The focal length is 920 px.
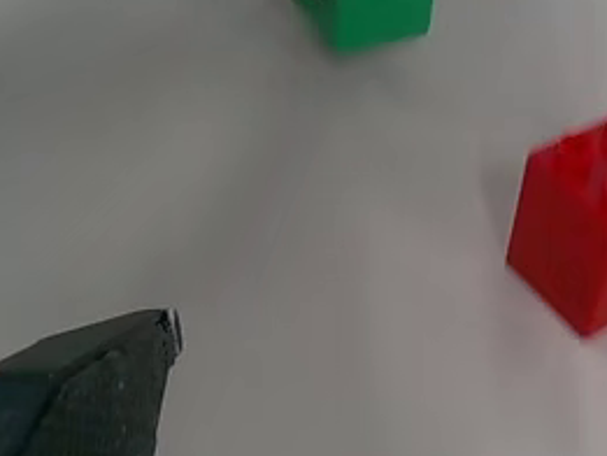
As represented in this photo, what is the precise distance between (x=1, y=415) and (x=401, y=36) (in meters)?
0.228

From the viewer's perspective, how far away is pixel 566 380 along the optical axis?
207 millimetres

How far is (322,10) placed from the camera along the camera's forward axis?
0.278 metres

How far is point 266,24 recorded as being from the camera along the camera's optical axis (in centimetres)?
30.7

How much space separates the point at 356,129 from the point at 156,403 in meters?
0.180

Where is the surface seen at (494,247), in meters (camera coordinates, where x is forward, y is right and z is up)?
(0.237, 0.050, -0.005)

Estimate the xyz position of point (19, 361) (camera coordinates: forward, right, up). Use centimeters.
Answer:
(8.1, -2.3, -1.1)

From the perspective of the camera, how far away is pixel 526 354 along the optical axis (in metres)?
0.213

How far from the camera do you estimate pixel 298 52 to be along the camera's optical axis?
297mm

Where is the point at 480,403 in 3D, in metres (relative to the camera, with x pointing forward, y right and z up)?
(0.203, 0.040, -0.040)

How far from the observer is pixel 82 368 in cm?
8.2

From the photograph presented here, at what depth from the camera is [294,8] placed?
0.314 metres

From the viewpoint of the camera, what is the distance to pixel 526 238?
21.9 centimetres

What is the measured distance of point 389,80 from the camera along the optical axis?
11.28 inches
